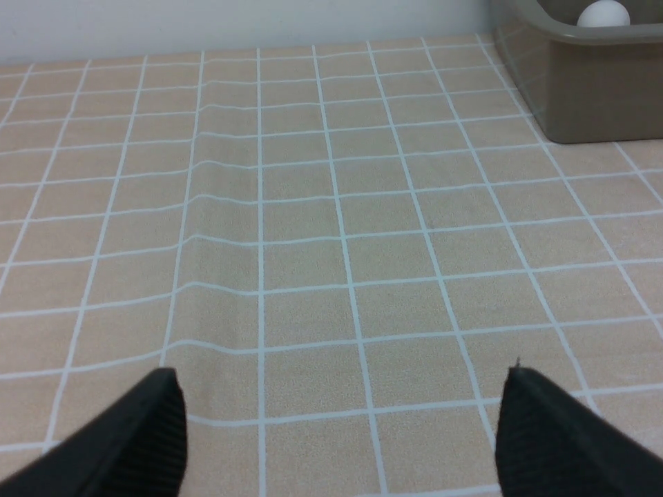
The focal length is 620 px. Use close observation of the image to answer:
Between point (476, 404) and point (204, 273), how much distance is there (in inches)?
5.90

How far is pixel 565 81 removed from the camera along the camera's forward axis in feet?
1.24

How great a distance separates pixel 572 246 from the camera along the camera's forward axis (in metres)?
0.35

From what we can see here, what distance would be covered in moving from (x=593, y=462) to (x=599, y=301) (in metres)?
0.25

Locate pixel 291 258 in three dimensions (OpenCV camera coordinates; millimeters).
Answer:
(-22, 5, 333)

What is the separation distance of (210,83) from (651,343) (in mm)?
349

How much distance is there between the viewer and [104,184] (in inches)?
14.99

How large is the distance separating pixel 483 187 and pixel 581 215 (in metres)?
0.06

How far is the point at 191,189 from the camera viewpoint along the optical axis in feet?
1.24

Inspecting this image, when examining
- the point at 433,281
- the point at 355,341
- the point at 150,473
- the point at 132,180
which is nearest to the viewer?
the point at 150,473

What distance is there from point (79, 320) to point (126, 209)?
0.284ft

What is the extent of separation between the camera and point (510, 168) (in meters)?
0.40

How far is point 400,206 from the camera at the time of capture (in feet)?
1.21

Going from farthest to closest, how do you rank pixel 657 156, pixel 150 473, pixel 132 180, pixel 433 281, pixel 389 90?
pixel 389 90
pixel 657 156
pixel 132 180
pixel 433 281
pixel 150 473

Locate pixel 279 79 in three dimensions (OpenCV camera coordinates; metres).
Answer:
(-0.041, -0.133, 0.489)

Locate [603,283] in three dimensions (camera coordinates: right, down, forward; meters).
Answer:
(0.141, 0.018, 0.324)

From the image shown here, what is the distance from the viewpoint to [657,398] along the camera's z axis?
27.2cm

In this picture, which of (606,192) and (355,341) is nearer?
(355,341)

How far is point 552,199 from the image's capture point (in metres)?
0.38

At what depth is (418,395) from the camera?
269mm

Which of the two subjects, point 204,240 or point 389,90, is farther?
point 389,90

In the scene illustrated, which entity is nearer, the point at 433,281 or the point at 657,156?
the point at 433,281

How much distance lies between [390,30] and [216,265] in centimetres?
33.0
